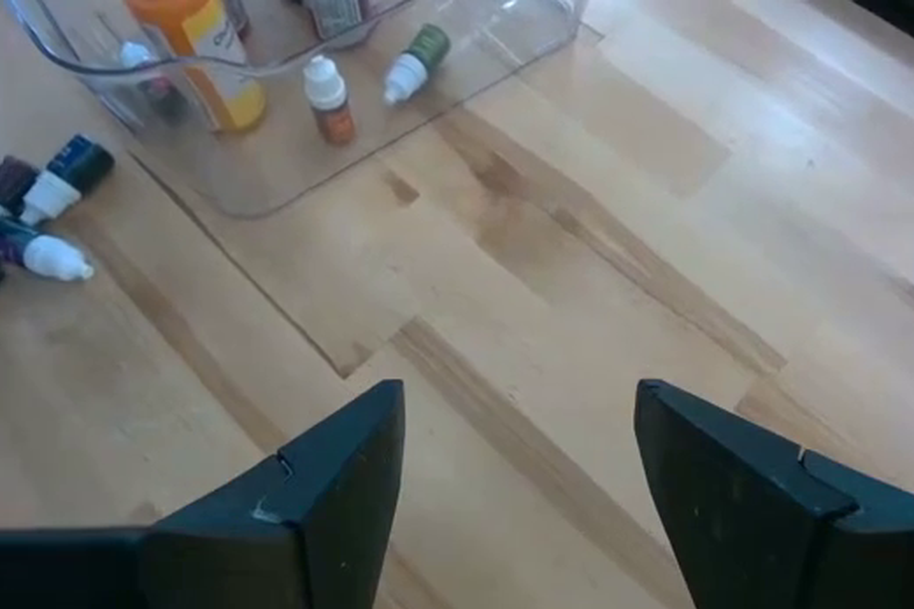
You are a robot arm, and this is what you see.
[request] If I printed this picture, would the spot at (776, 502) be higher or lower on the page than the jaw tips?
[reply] The spot at (776, 502) is lower in the picture.
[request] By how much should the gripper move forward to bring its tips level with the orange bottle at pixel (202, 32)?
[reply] Approx. 16.6 centimeters.
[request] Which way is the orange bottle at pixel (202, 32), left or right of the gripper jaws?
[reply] Looks like left.
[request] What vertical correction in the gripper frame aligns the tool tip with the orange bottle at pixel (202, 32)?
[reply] The gripper should go 8.3 centimeters up.
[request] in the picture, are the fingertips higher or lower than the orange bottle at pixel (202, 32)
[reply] The fingertips are lower in the picture.
